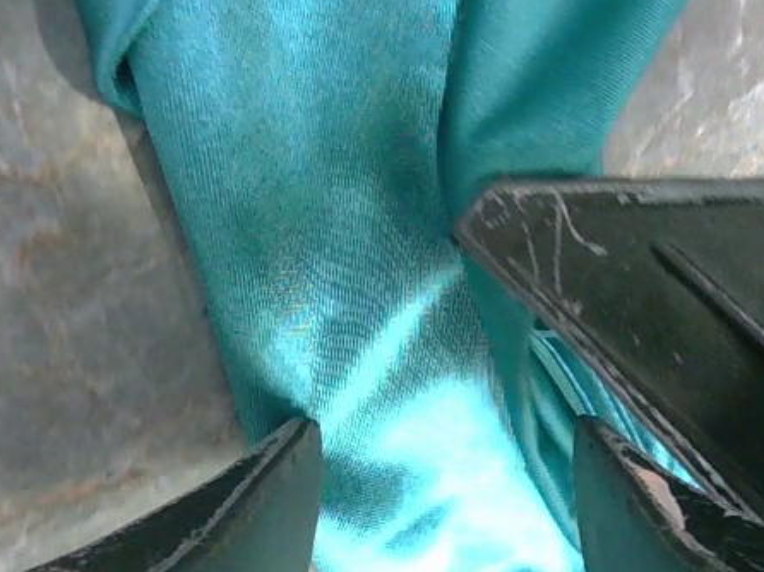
how much further forward from the jaw tips to the fabric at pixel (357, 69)
A: 9.3cm
B: 2.0cm
C: 4.3cm
D: 0.9cm
C
Lateral offset, tool tip to the fabric?
left by 1.5cm
